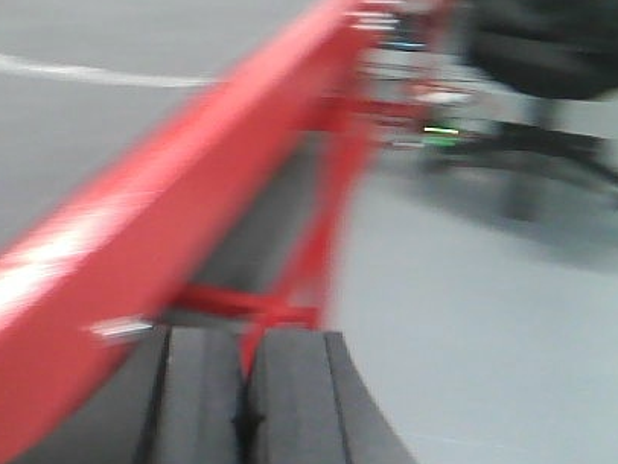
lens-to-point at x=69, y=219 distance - 37 cm
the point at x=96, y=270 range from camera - 36 cm
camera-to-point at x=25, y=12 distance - 77 cm
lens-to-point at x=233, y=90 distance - 59 cm
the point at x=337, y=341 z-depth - 13 cm
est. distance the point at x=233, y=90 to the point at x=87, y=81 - 12 cm
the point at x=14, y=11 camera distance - 77 cm
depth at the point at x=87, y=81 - 59 cm
